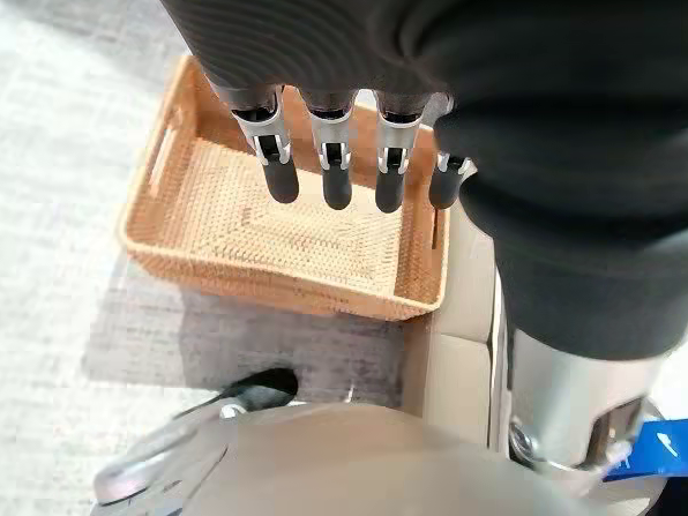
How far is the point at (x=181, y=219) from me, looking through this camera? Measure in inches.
The point at (x=181, y=219) sits about 19.9 in away.

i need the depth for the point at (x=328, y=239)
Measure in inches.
Roughly 21.6 in from the viewpoint.

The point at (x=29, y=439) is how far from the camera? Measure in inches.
18.6 in from the camera.

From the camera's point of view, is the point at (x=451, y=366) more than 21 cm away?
Yes

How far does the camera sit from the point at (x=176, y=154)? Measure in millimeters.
Roughly 509 mm from the viewpoint.

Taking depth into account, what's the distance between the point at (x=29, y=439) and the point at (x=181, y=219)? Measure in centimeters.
Approximately 35.2 cm.

